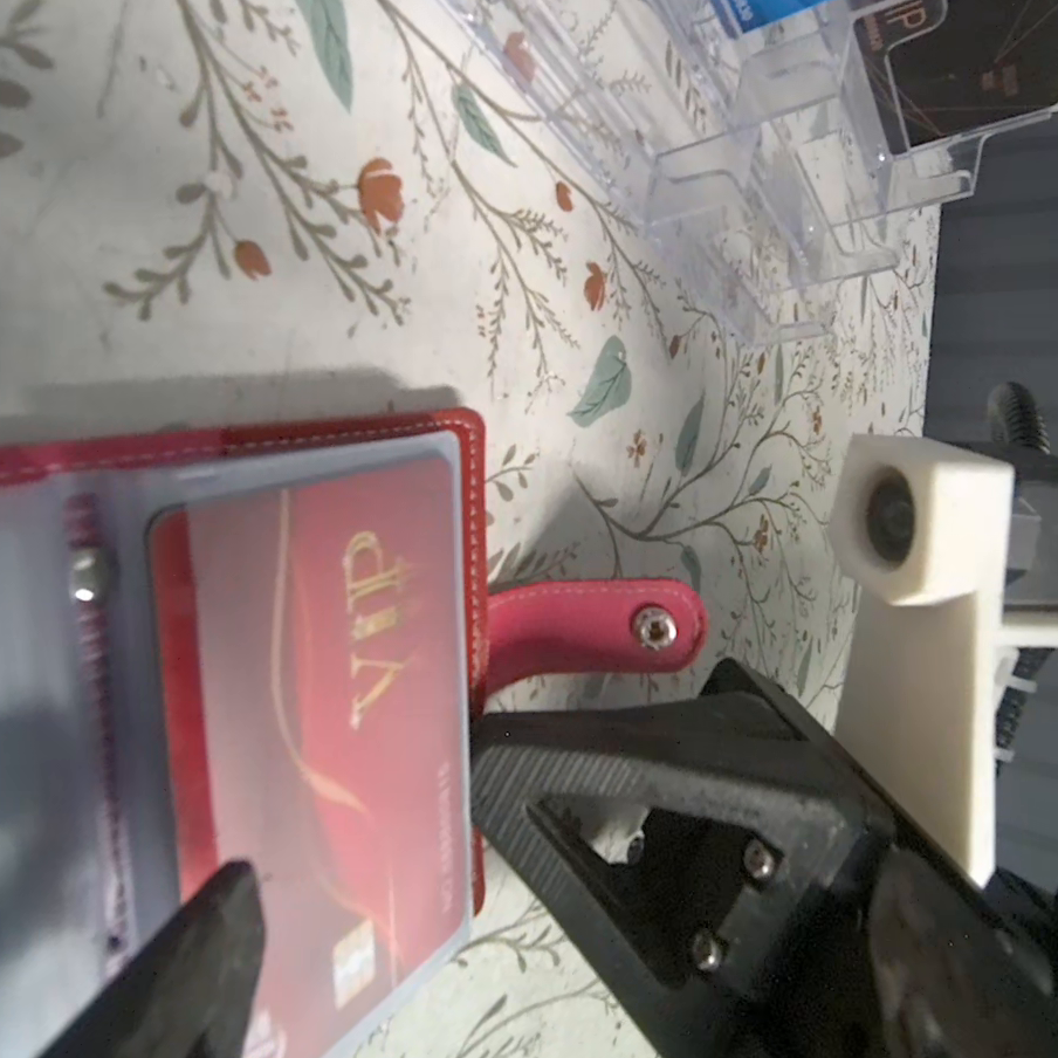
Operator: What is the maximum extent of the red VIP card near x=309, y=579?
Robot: 8.5 centimetres
